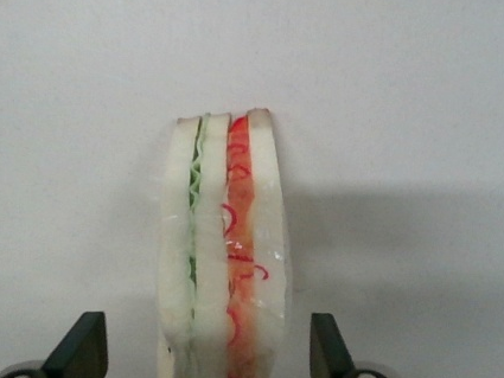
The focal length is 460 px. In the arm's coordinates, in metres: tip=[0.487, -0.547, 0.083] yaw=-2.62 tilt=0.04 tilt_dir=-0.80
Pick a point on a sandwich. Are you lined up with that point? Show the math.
Sandwich: pixel (224, 270)
Spot straight below the gripper: (211, 328)
Offset right in the image ≈ 0.006 m
Offset up in the image ≈ 0.022 m
Image right, in the arm's axes = (cos(yaw), sin(yaw)) = (cos(-2.62), sin(-2.62)) = (-0.867, -0.498)
Image up, in the arm's axes = (-sin(yaw), cos(yaw)) = (0.498, -0.867)
Move = offset right × image right + offset up × image up = 0.006 × (-0.867, -0.498) + 0.022 × (0.498, -0.867) = (0.006, -0.022) m
Target = tip + move = (0.487, -0.547) + (0.006, -0.022) = (0.493, -0.569) m
Distance to move = √(0.006² + (-0.022)²) = 0.023 m
Lined up (within 0.02 m)? 0.023 ≥ 0.02, so no
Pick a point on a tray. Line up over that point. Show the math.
Tray: pixel (431, 128)
Spot straight below the gripper: (211, 328)
Offset right in the image ≈ 0.106 m
Offset up in the image ≈ 0.068 m
Image right, in the arm's axes = (cos(yaw), sin(yaw)) = (cos(-2.62), sin(-2.62)) = (-0.867, -0.498)
Image up, in the arm's axes = (-sin(yaw), cos(yaw)) = (0.498, -0.867)
Move = offset right × image right + offset up × image up = 0.106 × (-0.867, -0.498) + 0.068 × (0.498, -0.867) = (-0.058, -0.112) m
Target = tip + move = (0.487, -0.547) + (-0.058, -0.112) = (0.429, -0.659) m
Distance to move = √((-0.058)² + (-0.112)²) = 0.126 m
Lined up already (within 0.02 m)? 0.126 ≥ 0.02, so no
